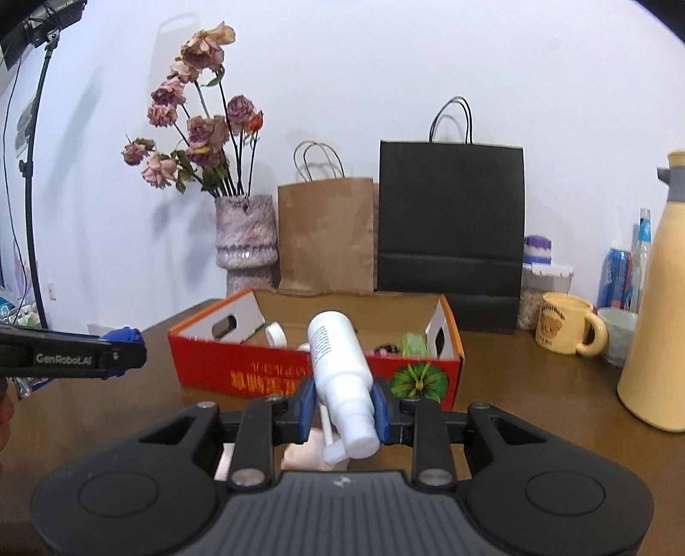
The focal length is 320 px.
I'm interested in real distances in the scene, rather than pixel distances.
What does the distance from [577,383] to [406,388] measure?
0.253 metres

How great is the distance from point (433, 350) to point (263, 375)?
0.746 feet

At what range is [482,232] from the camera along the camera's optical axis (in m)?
0.481

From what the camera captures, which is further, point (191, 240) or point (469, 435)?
point (191, 240)

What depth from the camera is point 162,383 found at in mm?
358

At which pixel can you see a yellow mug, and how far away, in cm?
(564, 327), 40.6 cm

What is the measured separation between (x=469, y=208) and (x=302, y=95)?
0.440 meters

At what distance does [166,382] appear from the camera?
36.1 cm

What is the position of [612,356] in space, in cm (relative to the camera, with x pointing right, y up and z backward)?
(41.6, -7.4, -35.7)

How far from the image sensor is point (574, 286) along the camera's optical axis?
560 mm

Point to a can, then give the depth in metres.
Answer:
[617, 278], 0.477 metres

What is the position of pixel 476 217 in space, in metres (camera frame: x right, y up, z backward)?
(0.218, 0.151, -0.478)

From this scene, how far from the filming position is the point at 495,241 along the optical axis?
1.565 ft

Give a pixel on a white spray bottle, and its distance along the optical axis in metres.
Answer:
[340,364], 0.135 metres

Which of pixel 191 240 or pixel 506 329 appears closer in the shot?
pixel 506 329

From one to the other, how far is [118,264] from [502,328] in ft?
3.665

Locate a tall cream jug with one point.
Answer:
[659, 299]

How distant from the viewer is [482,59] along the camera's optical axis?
0.464 m

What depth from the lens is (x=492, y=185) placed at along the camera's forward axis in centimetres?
45.5

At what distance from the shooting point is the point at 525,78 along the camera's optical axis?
1.482 feet

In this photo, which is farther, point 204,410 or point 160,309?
point 160,309
